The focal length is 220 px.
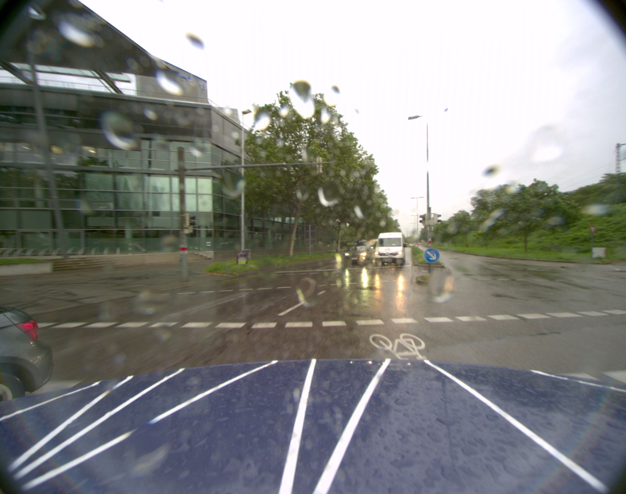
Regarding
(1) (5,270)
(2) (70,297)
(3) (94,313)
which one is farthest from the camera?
(1) (5,270)

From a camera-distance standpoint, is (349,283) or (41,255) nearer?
(349,283)

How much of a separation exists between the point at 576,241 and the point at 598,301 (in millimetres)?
29089

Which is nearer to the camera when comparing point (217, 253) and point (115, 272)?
point (115, 272)

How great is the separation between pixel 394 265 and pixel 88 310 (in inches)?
663

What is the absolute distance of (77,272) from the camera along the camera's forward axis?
46.4ft

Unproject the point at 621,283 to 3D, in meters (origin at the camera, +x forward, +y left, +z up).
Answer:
(9.01, -12.60, -1.40)

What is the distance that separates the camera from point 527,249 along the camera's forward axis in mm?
26377

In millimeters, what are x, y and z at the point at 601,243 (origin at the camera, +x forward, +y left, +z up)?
(22106, -28887, 547)

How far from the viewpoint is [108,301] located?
23.9 ft

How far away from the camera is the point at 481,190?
180ft

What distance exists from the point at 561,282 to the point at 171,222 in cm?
2982

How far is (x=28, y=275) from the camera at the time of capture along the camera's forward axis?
497 inches

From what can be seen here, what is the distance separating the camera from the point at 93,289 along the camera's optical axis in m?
8.96

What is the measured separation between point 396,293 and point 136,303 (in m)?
8.55

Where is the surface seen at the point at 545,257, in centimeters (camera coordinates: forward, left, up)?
(2055, -2163, -74)

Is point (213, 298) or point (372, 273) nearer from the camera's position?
point (213, 298)

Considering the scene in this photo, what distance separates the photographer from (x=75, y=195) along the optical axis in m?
26.4

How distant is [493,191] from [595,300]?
202 feet

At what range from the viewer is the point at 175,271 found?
14800mm

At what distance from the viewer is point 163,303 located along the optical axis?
7.05 metres

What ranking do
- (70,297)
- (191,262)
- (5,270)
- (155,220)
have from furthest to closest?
1. (155,220)
2. (191,262)
3. (5,270)
4. (70,297)

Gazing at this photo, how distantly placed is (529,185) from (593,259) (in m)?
12.4
